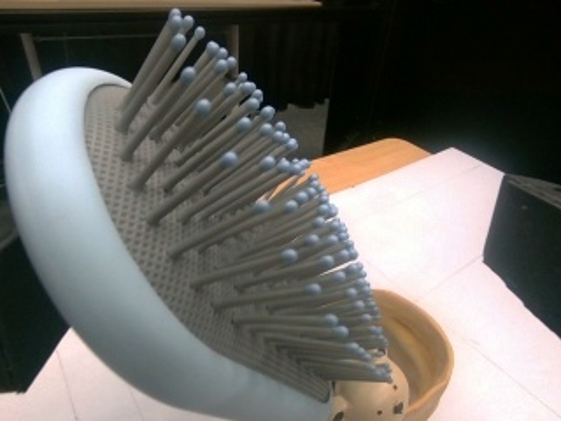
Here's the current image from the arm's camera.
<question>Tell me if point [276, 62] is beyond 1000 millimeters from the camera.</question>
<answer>Yes.</answer>
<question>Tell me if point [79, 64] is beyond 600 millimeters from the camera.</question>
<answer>Yes.</answer>
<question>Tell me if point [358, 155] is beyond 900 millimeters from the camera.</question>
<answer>No.</answer>
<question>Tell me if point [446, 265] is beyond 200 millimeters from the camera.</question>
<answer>Yes.</answer>
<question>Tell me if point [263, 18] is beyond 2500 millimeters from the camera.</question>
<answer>No.</answer>
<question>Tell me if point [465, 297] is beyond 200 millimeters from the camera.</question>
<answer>Yes.</answer>
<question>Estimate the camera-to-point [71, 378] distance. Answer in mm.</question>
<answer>The range from the camera to point [71, 378] is 232 millimeters.</answer>
